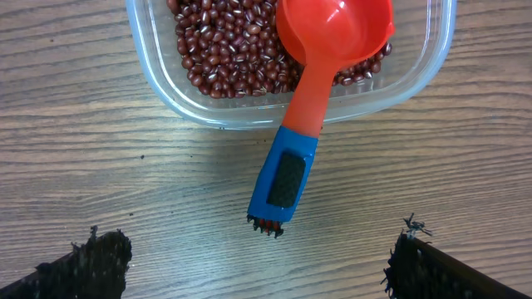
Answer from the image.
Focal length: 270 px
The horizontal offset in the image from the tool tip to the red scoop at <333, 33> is 4 centimeters right.
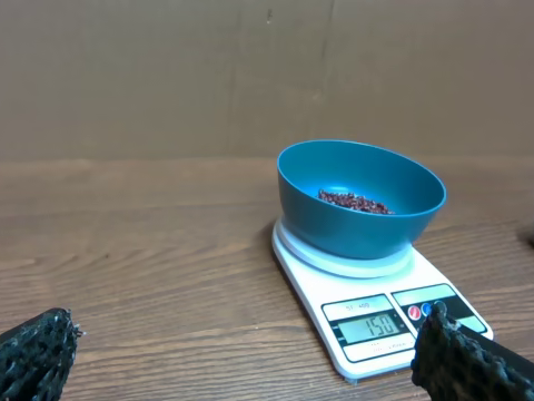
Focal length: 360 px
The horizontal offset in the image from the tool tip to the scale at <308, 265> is 6 centimeters right.
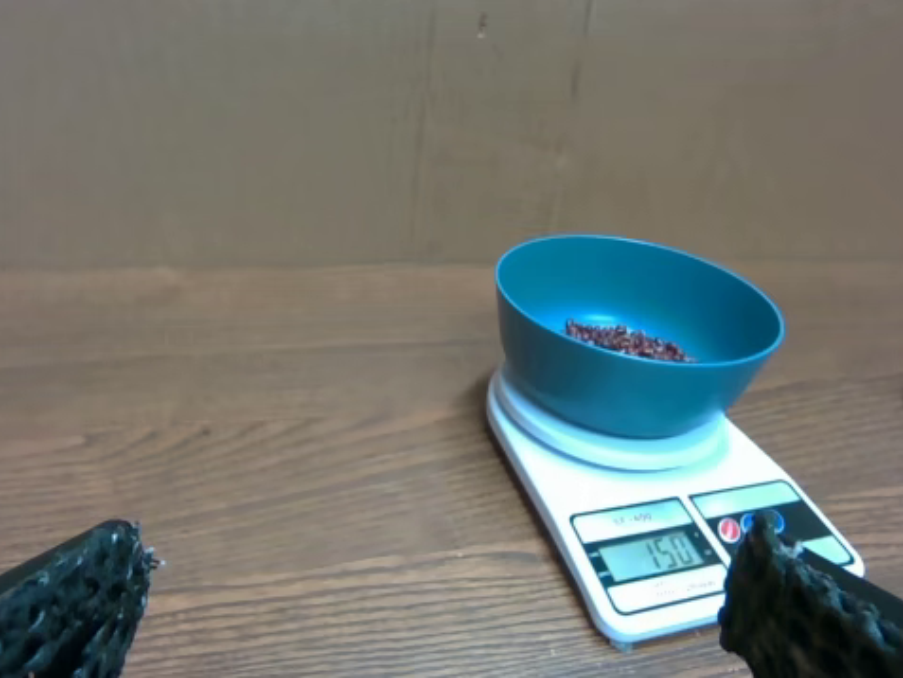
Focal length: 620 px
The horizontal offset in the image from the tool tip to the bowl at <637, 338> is 13 centimeters right.
